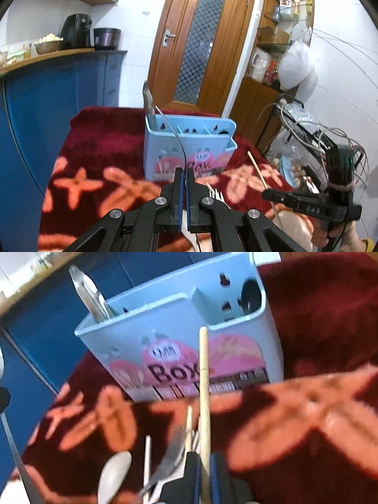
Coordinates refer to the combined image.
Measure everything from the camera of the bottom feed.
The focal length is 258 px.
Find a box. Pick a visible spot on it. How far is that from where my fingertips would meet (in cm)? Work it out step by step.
Where the fingertips would meet: pixel (204, 465), depth ≈ 12.9 cm
Box: pixel (185, 338), depth ≈ 21.4 cm
Ahead = object depth - fingertip depth = 21.4 - 12.9 = 8.5 cm
Right of the fingertips ≈ -1.6 cm
Down from the fingertips ≈ -8.4 cm
Distance = √(ahead² + right² + down²) = √(8.5² + (-1.6)² + (-8.4)²) = 12.1 cm
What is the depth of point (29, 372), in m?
0.62
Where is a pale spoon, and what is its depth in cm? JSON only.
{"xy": [113, 481], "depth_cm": 21.6}
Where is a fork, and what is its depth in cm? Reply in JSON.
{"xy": [172, 455], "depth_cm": 21.5}
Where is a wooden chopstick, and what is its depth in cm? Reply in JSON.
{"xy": [204, 372], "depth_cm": 14.6}
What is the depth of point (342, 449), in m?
0.16
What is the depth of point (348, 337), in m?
0.24
